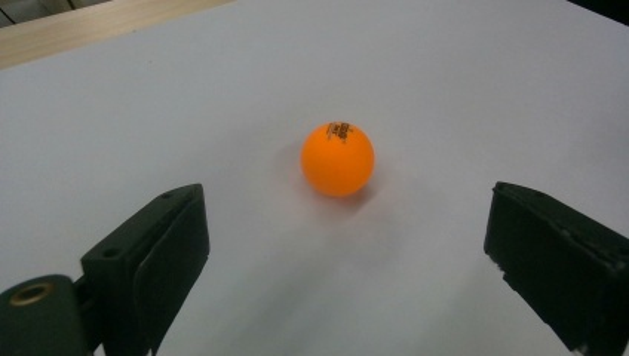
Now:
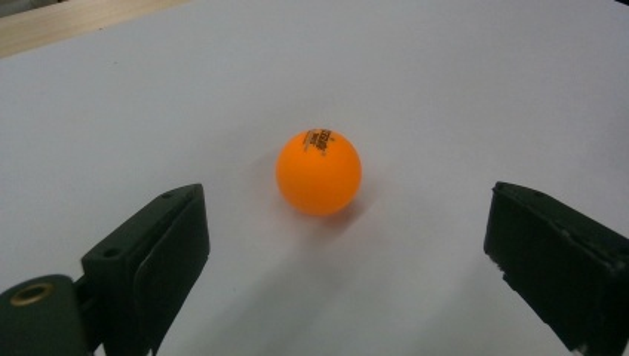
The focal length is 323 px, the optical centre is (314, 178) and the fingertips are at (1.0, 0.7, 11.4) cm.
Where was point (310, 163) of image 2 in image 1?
[332, 151]
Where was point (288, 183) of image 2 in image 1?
[311, 167]
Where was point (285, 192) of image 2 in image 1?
[308, 175]
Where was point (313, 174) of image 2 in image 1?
[335, 159]
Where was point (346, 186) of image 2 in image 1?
[361, 171]
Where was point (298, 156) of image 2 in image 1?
[322, 144]
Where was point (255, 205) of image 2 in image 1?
[278, 189]
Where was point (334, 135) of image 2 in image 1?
[352, 127]
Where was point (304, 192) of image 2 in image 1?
[325, 175]
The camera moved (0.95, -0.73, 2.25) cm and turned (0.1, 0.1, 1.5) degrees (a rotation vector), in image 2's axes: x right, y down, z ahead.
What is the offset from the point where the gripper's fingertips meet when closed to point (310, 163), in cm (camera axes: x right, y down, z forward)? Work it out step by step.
Same point in image 1: (332, 151)
Lens distortion: small
Without the rotation = (332, 151) rotated by (-0.1, -0.1, -1.5) degrees = (331, 151)
Shift in x = 331 - 310 = 21 px
Pixels from centre = 331 - 314 = 17 px
Depth = (focal length * move right - pixels from centre * move ahead) / shift = (323 * 0.95 - 17 * 2.25) / 21 = (306.85 - 38.25) / 21 = 268.6 / 21 = 12.8 cm
Right of the camera = (x - centre x) * depth / focal length = (310 - 314) * 12.8 / 323 = -0.2 cm
Down from the camera = (y - centre y) * depth / focal length = (163 - 178) * 12.8 / 323 = -0.6 cm
Offset = (right, down, depth) - fingertips = (-0.2, -0.6, 12.8) - (1.0, 0.7, 11.4) = (-1.2, -1.3, 1.4) cm
Would the fingertips close on that exact spot? no
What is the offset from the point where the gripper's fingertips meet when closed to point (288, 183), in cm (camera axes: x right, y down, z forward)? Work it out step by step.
Same point in image 1: (311, 167)
Lens distortion: small
Without the rotation = (311, 167) rotated by (-0.1, -0.1, -1.5) degrees = (310, 168)
Shift in x = 310 - 288 = 22 px
Pixels from centre = 310 - 314 = -4 px
Depth = (focal length * move right - pixels from centre * move ahead) / shift = (323 * 0.95 - (-4) * 2.25) / 22 = (306.85 - (-9)) / 22 = 315.85 / 22 = 14.4 cm
Right of the camera = (x - centre x) * depth / focal length = (288 - 314) * 14.4 / 323 = -1.2 cm
Down from the camera = (y - centre y) * depth / focal length = (183 - 178) * 14.4 / 323 = 0.2 cm
Offset = (right, down, depth) - fingertips = (-1.2, 0.2, 14.4) - (1.0, 0.7, 11.4) = (-2.2, -0.5, 3.0) cm
Would the fingertips close on that exact spot? no
